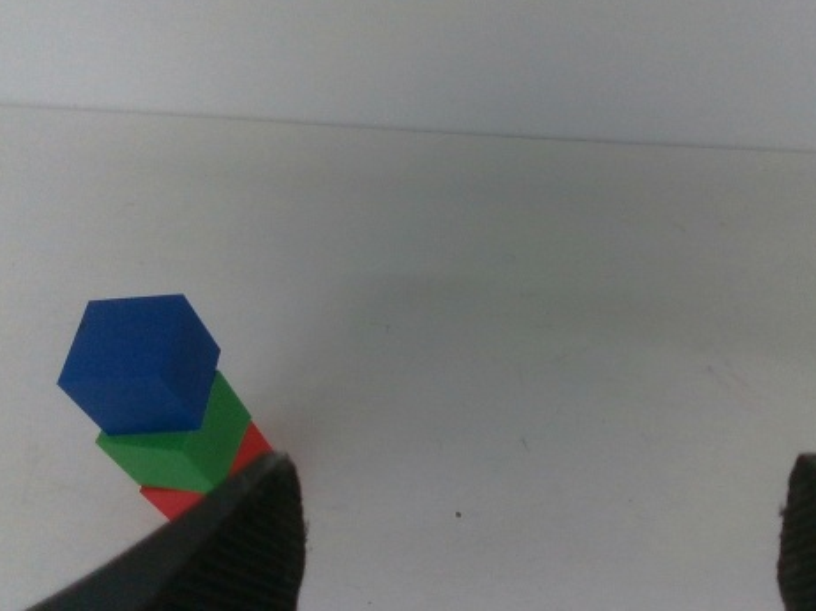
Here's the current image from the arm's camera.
How far should I advance the hand so its fingertips are level with the blue cube at column 138, row 371?
Options: 23.7 cm | 14.9 cm | 37.7 cm | 9.3 cm
Answer: 23.7 cm
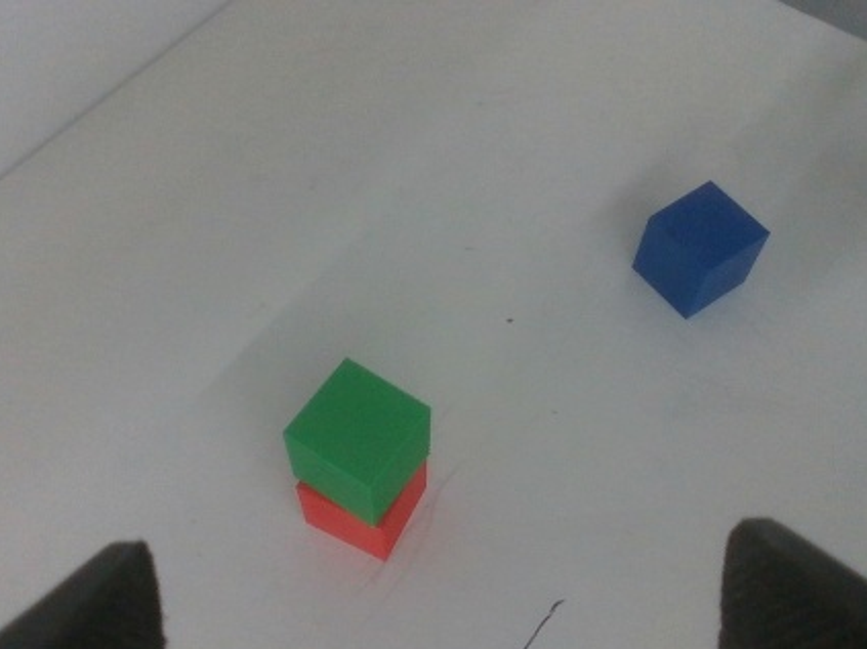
How far should I advance the hand so its fingertips are level with the green cube at column 359, row 430?
Options: 28.0 cm | 9.8 cm | 5.8 cm | 16.5 cm
Answer: 28.0 cm
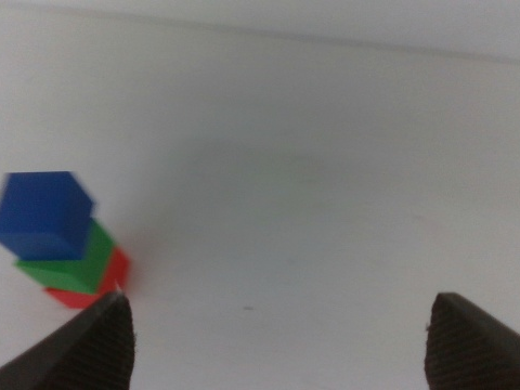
How far should I advance the hand so its fingertips are level with the green cube at column 73, row 275?
Options: 2.4 cm | 23.3 cm | 10.9 cm | 5.1 cm
Answer: 23.3 cm
